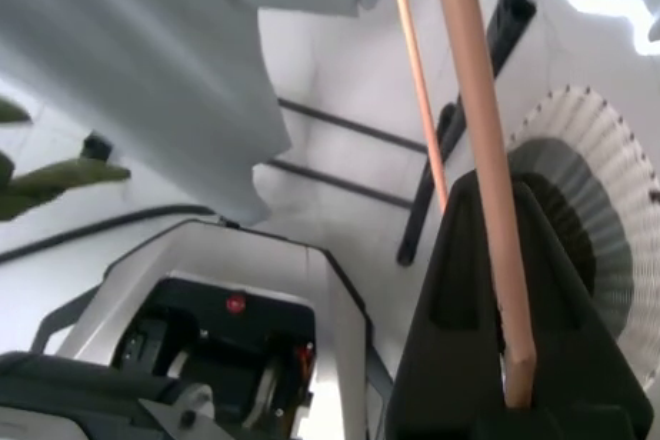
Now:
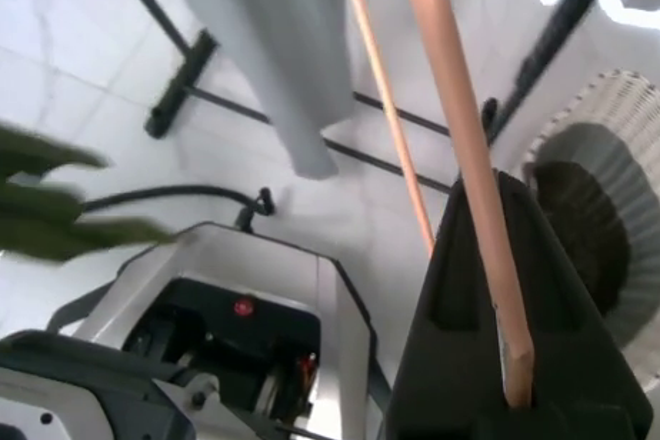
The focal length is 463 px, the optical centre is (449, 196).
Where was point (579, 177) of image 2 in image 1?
[542, 188]
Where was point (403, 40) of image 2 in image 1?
[353, 46]
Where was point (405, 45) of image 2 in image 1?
[355, 51]
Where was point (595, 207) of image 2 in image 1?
[561, 216]
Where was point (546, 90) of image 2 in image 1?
[508, 90]
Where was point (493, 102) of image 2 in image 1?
[452, 107]
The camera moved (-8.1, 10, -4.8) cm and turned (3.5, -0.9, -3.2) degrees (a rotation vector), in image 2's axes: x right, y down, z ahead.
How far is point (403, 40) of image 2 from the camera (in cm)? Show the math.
In image 1: (353, 46)
Lens distortion: small
Corrected for the turn = (353, 46) rotated by (-3.5, 0.9, 3.2) degrees = (370, 72)
Shift in x = 370 − 403 = -33 px
Pixels from centre = 370 − 449 = -79 px
Depth = (focal length × move right − pixels from centre × move ahead) / shift = (463 × (-8.1) − (-79) × (-4.8)) / (-33) = (-3750.3 − 379.2) / (-33) = -4129.5 / (-33) = 125.1 cm
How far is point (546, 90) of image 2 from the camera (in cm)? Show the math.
In image 1: (508, 90)
Lens distortion: small
Corrected for the turn = (508, 90) rotated by (-3.5, 0.9, 3.2) degrees = (520, 123)
Shift in y = 123 − 90 = 33 px
Pixels from centre = 123 − 196 = -73 px
Depth = (focal length × move down − pixels from centre × move ahead) / shift = (463 × 10 − (-73) × (-4.8)) / 33 = (4630 − 350.4) / 33 = 4279.6 / 33 = 129.7 cm
